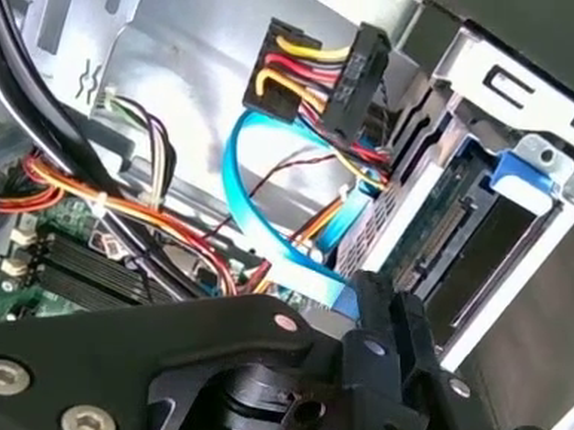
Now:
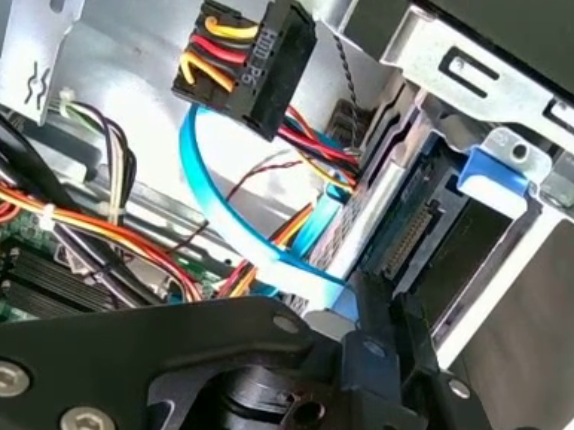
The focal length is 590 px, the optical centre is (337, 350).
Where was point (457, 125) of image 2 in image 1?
[488, 130]
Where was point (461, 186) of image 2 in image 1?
[494, 185]
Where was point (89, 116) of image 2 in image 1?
[133, 111]
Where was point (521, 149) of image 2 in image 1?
[548, 153]
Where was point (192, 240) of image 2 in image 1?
[219, 230]
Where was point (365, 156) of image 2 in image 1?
[394, 155]
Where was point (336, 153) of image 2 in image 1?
[370, 153]
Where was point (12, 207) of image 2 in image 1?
[56, 194]
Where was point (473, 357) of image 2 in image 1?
[487, 346]
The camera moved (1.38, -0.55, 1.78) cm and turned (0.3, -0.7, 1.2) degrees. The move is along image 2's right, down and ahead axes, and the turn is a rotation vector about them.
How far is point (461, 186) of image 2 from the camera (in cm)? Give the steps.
Match in image 1: (494, 185)
Lens distortion: small
With the camera's turn undone = (494, 185) rotated by (-0.3, 0.7, -1.2) degrees = (498, 184)
Shift in x = 498 - 461 = 37 px
Pixels from centre = 498 - 337 = 161 px
Depth = (focal length · move right - pixels from centre · move ahead) / shift = (590 · 1.38 - 161 · 1.78) / 37 = (814.2 - 286.58) / 37 = 527.62 / 37 = 14.3 cm
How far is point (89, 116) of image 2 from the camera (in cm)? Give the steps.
Match in image 1: (133, 111)
Lens distortion: small
With the camera's turn undone = (133, 111) rotated by (-0.3, 0.7, -1.2) degrees = (137, 120)
Shift in x = 137 - 89 = 48 px
Pixels from centre = 137 - 337 = -200 px
Depth = (focal length · move right - pixels from centre · move ahead) / shift = (590 · 1.38 - (-200) · 1.78) / 48 = (814.2 - (-356)) / 48 = 1170.2 / 48 = 24.4 cm
